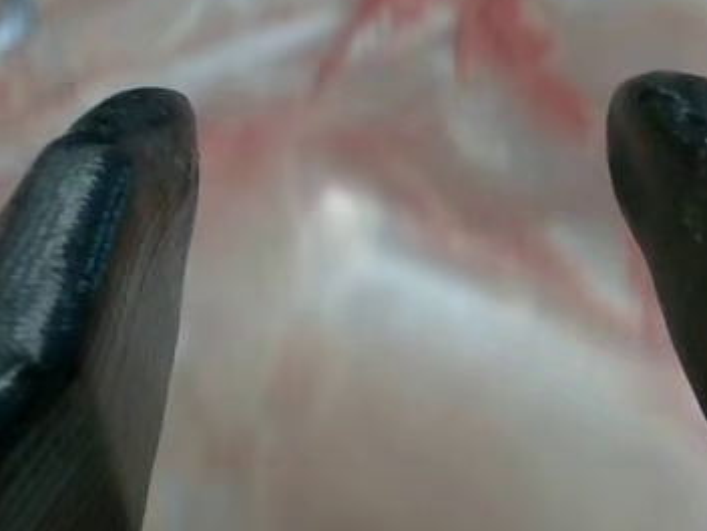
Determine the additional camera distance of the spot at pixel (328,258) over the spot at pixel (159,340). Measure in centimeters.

10.9 centimetres.

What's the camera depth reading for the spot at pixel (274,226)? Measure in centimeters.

20.1 centimetres.

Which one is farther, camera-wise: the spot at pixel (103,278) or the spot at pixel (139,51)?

The spot at pixel (139,51).

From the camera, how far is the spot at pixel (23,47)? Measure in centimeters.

31.3 centimetres.

